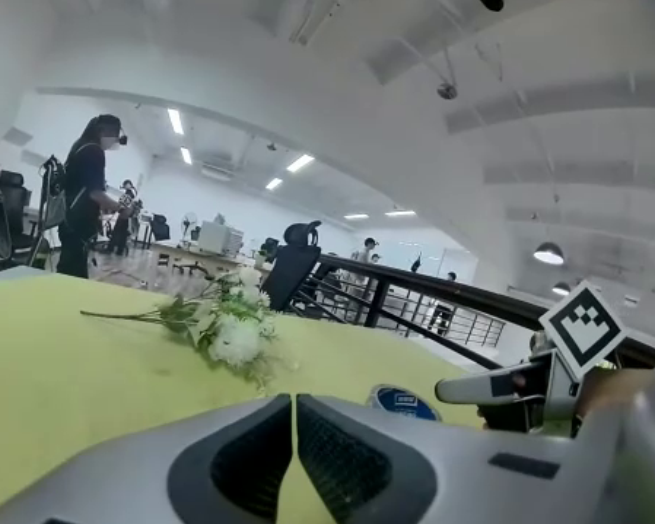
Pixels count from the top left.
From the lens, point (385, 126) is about 279 centimetres away.
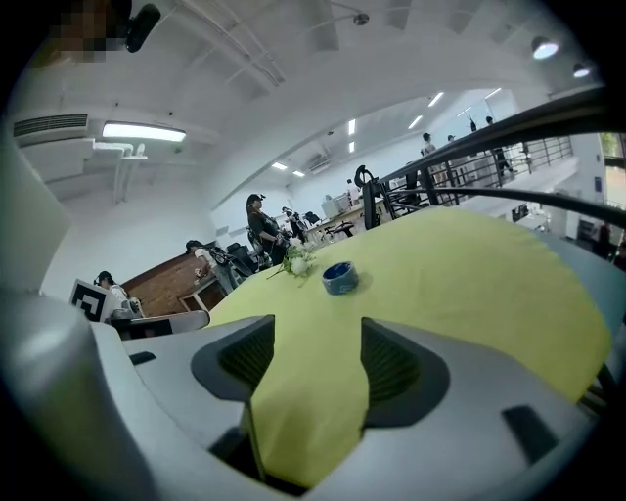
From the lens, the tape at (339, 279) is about 33 centimetres away.
